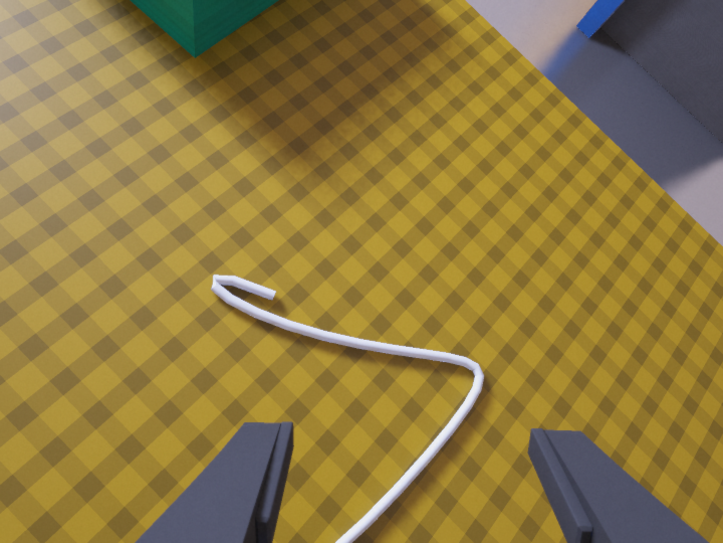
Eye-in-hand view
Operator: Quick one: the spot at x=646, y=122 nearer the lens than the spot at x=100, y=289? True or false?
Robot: false
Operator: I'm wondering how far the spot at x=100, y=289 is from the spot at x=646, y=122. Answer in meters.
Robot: roughly 1.47 m
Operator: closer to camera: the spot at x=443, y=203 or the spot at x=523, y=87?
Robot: the spot at x=443, y=203
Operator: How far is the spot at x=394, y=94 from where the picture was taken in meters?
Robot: roughly 0.28 m
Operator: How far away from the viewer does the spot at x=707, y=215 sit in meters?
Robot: roughly 1.31 m
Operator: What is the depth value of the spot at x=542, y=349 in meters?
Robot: roughly 0.25 m
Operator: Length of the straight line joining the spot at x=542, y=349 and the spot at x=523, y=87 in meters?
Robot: roughly 0.15 m
